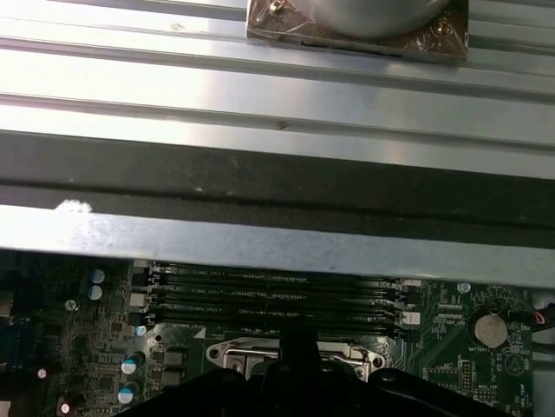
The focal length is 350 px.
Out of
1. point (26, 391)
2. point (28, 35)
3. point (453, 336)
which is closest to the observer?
point (26, 391)

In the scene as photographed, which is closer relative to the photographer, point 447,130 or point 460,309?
point 460,309

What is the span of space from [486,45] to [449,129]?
77 millimetres

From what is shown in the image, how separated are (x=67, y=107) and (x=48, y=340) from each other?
0.487 ft

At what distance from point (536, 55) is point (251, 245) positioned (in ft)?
1.045

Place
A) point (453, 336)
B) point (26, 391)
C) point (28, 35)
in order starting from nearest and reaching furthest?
1. point (26, 391)
2. point (453, 336)
3. point (28, 35)

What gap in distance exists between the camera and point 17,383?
0.173 meters

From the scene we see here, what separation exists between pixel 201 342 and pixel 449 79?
0.814 feet

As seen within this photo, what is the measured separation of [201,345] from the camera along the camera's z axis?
0.194 m

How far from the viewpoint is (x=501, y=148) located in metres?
0.252

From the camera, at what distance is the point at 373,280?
199 millimetres

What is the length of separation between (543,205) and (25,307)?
0.226 metres

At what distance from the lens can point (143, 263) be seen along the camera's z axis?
0.605 ft

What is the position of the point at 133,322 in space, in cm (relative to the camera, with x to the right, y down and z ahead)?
(-7.4, 5.7, 17.7)

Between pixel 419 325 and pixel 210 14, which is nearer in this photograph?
pixel 419 325

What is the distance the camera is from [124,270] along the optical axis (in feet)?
0.643

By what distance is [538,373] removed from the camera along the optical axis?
21.8cm

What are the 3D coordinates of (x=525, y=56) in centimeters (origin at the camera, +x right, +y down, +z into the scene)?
(19.1, -12.0, 26.1)

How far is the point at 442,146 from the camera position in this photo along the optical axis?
0.248 meters

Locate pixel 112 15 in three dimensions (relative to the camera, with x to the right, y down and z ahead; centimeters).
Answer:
(-11.4, -13.8, 23.8)

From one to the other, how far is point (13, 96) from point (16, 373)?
172 mm

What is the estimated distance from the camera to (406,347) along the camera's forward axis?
0.201 metres

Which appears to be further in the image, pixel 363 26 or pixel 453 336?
pixel 363 26
